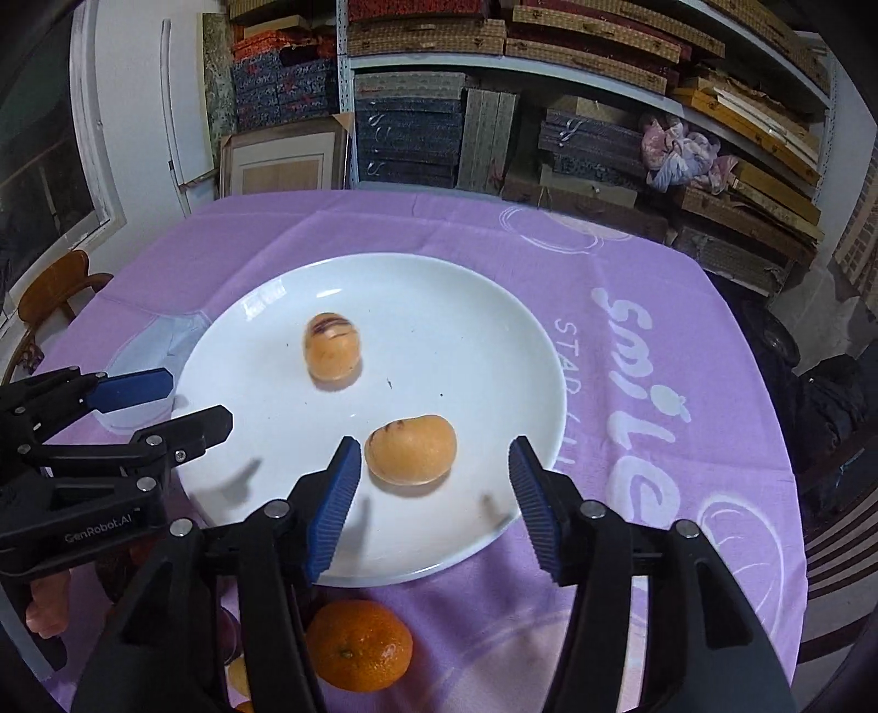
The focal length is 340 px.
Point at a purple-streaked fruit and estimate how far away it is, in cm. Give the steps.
Pixel: (410, 448)
Edge pixels: (405, 418), (417, 485)
Size in the image = sqrt((417 - 405)^2 + (485 - 418)^2) = 68 px
Real size: about 3.4 cm
Depth = focal length * real size / size in the image = 340 * 3.4 / 68 = 17.0 cm
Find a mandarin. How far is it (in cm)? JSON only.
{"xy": [360, 645], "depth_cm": 9.5}
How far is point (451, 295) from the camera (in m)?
0.269
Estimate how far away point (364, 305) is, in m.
0.276
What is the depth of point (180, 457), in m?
0.102
